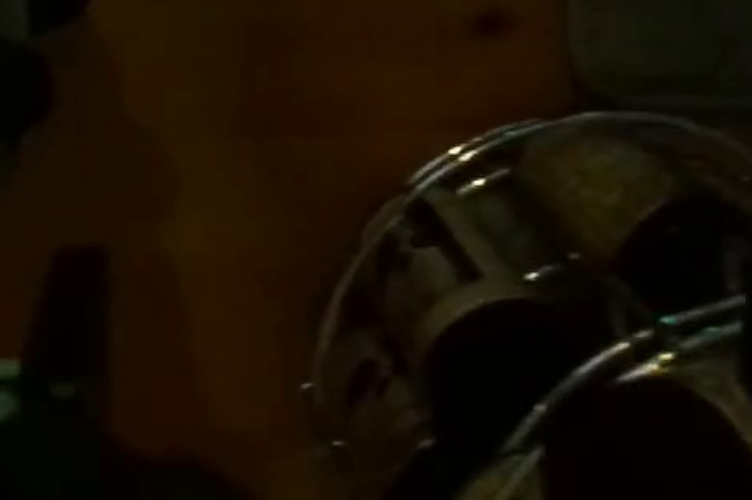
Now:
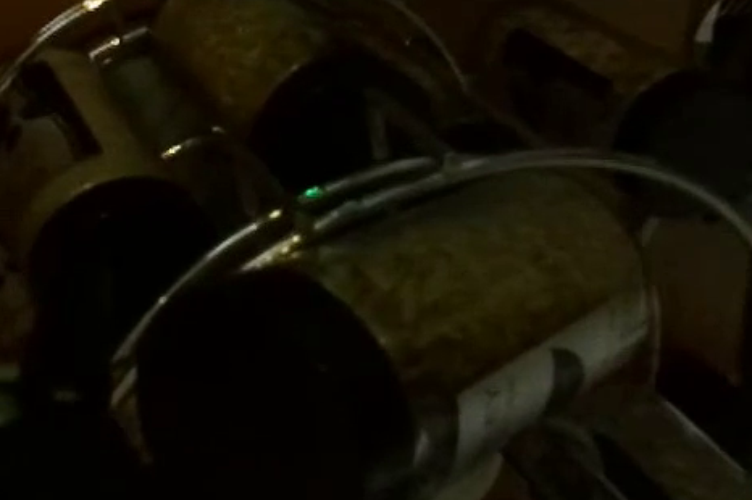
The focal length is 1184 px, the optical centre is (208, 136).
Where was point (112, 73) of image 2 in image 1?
[474, 206]
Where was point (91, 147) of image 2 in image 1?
[472, 273]
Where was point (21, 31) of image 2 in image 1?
[403, 172]
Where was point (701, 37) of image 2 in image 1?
out of view
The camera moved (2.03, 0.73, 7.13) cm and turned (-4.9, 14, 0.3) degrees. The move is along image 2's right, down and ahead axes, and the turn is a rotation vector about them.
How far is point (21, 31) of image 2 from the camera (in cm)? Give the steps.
Match in image 1: (403, 172)
Lens distortion: small
Without the rotation = (403, 172) rotated by (4.9, -14, -0.3) degrees = (112, 70)
Shift in x = 112 - 21 = 91 px
Pixels from centre = 112 - 208 = -96 px
Depth = (focal length · move right - pixels from centre · move ahead) / shift = (1184 · 2.03 - (-96) · 7.13) / 91 = (2403.52 - (-684.48)) / 91 = 3088 / 91 = 33.9 cm
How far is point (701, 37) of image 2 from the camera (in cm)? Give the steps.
Match in image 1: out of view, so can't triangulate
Depth by eye ≈ 44.4 cm
